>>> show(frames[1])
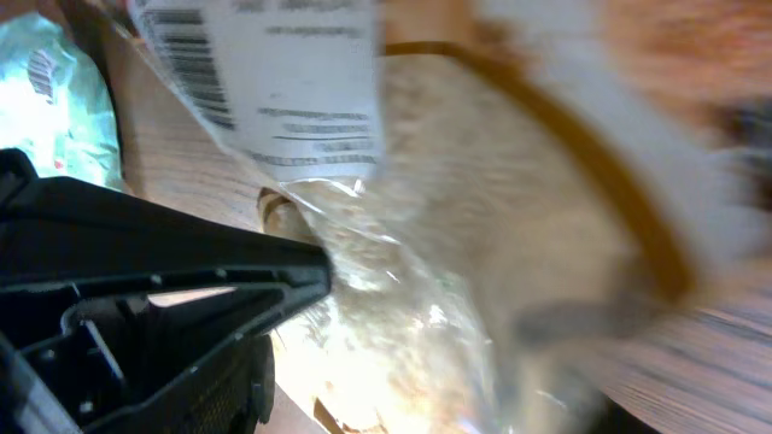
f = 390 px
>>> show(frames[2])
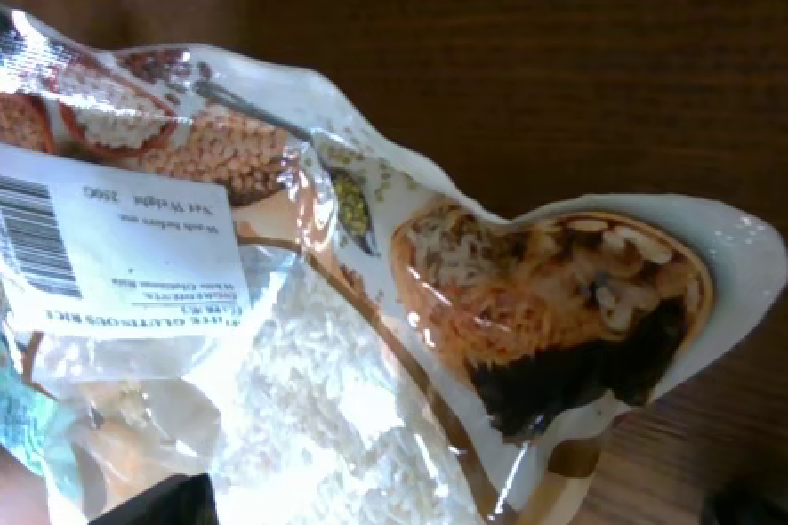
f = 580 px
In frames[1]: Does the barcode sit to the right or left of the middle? left
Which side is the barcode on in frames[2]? left
